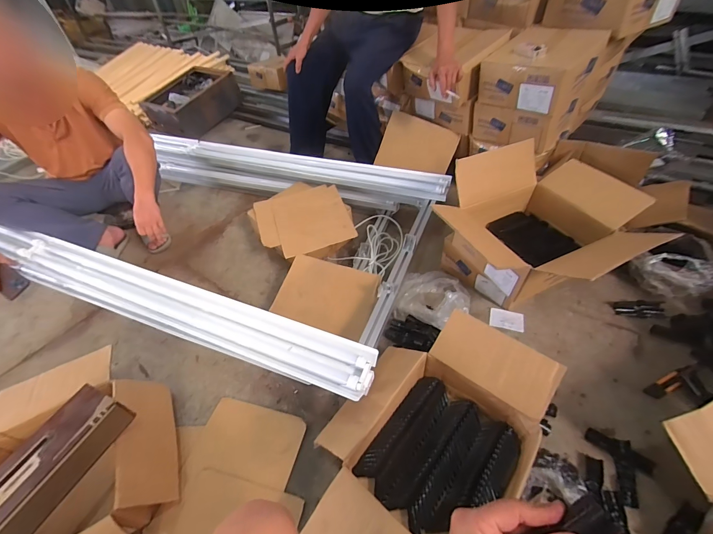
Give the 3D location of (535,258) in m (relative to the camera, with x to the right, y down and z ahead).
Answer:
(0.628, -0.031, 1.145)

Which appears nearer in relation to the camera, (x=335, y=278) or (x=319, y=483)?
(x=319, y=483)

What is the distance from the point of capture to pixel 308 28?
147.5cm

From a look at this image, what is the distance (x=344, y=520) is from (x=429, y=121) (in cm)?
142.4

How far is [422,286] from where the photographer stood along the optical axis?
3.460 feet

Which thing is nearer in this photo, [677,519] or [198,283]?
[677,519]

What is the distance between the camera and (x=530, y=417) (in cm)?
69.0

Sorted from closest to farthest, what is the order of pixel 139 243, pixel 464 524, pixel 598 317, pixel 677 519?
1. pixel 464 524
2. pixel 677 519
3. pixel 598 317
4. pixel 139 243

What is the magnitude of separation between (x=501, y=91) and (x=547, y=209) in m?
0.463

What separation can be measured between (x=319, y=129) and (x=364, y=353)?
1.303 m

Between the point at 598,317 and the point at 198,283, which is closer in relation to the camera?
the point at 598,317

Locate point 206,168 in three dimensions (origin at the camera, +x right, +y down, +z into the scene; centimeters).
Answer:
(-74.3, -48.6, 161.6)

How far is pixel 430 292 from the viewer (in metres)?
1.062

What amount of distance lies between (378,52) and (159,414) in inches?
54.77

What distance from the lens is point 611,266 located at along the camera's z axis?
683 millimetres

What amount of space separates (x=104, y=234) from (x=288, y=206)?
0.761m

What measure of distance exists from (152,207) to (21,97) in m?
0.557

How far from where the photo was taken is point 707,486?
0.607 meters

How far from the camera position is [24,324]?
3.685 feet

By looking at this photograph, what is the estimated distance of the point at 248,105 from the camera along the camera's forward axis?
2.479 metres

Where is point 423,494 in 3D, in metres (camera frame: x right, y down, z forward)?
(0.143, 0.486, 0.698)

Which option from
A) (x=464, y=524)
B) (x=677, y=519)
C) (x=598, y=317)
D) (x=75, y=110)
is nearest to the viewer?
(x=464, y=524)

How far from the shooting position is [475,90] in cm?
124.2
